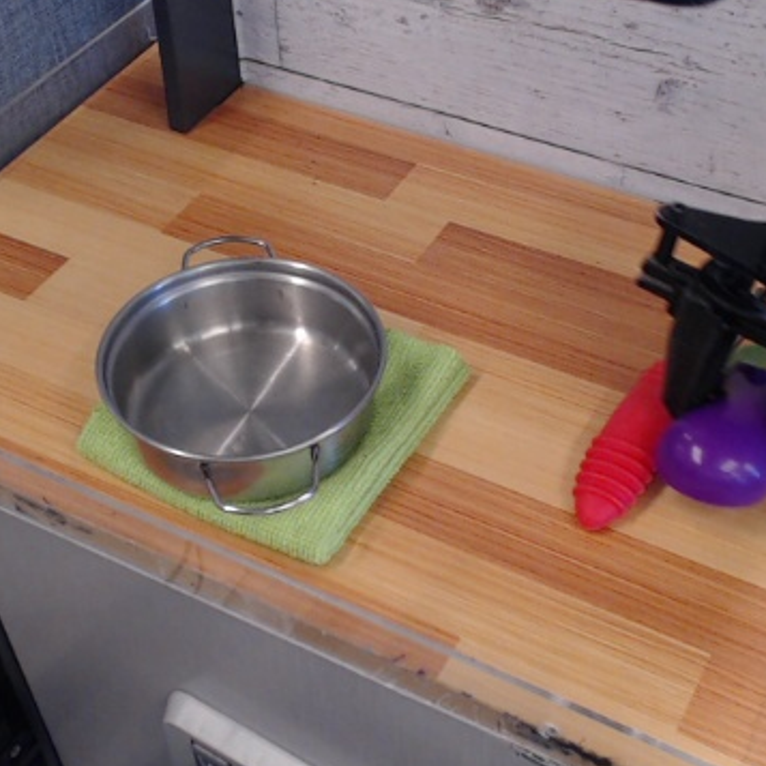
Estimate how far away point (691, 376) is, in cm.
42.6
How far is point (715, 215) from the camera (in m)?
0.417
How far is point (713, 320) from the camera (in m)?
0.410
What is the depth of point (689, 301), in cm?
41.2
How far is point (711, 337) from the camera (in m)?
0.414
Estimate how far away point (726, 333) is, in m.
0.433
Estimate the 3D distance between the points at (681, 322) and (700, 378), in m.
0.023
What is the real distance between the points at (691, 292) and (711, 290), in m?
0.006
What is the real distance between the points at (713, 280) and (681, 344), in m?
0.023
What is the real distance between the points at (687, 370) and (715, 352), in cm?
1.3
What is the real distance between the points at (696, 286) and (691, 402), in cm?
4.5
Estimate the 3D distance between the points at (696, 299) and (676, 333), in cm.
1.5
